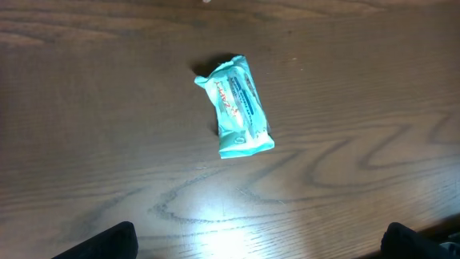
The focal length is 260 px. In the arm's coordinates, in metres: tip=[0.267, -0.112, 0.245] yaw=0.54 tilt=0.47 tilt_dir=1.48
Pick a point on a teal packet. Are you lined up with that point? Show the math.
Teal packet: at (246, 139)
Going straight down, the gripper lands at: (201, 154)
Gap right in the picture ≈ 0.050 m
Gap up in the picture ≈ 0.021 m
Picture right, in the arm's axes = (cos(yaw), sin(yaw)) = (cos(0.54), sin(0.54)) = (0.858, 0.514)
Picture up, in the arm's axes = (-sin(yaw), cos(yaw)) = (-0.514, 0.858)
Move = gap right × picture right + gap up × picture up = 0.050 × (0.858, 0.514) + 0.021 × (-0.514, 0.858) = (0.032, 0.044) m
Goal = tip + move = (0.267, -0.112) + (0.032, 0.044) = (0.299, -0.068) m
Length of the move = √(0.032² + 0.044²) = 0.054 m
Lined up (within 0.02 m)? 0.054 ≥ 0.02, so no
